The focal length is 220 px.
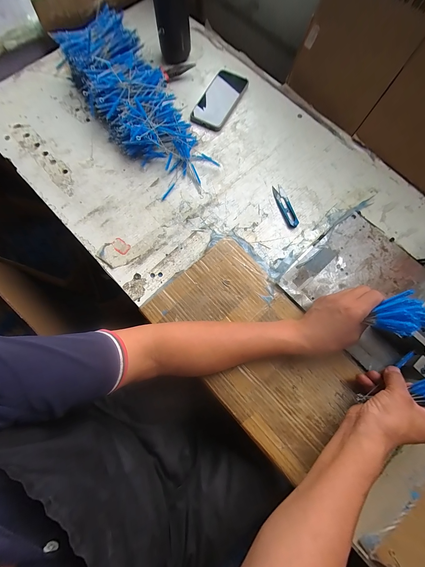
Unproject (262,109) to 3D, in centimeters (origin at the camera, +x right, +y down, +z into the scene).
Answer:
(12.2, -42.2, 56.6)

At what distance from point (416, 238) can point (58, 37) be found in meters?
0.869

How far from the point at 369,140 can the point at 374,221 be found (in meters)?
0.197

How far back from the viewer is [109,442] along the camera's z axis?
10.48 inches

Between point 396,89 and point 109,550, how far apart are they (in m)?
0.790

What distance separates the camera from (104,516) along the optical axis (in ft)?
0.594

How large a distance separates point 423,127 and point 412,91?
6.8 centimetres

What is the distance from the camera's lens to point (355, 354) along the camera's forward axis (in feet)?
1.239

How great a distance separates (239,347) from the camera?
1.076 ft

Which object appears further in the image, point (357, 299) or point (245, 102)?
point (245, 102)

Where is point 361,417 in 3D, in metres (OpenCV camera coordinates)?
(0.199, 0.180, 0.288)

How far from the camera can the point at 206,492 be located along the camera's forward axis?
0.365 metres

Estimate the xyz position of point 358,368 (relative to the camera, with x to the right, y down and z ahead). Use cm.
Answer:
(24.8, 14.7, 37.3)

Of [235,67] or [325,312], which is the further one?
[235,67]

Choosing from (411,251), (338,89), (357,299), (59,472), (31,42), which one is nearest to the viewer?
(59,472)

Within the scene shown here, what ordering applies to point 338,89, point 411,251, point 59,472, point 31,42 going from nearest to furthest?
point 59,472
point 411,251
point 338,89
point 31,42

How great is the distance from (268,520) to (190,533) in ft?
0.563

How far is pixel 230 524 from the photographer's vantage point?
0.337 m

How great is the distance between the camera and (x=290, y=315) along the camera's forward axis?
15.78 inches

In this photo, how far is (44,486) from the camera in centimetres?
15.6

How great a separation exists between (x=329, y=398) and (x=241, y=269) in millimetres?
265

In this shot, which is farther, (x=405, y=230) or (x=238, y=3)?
(x=238, y=3)

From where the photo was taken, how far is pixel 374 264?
0.426 meters
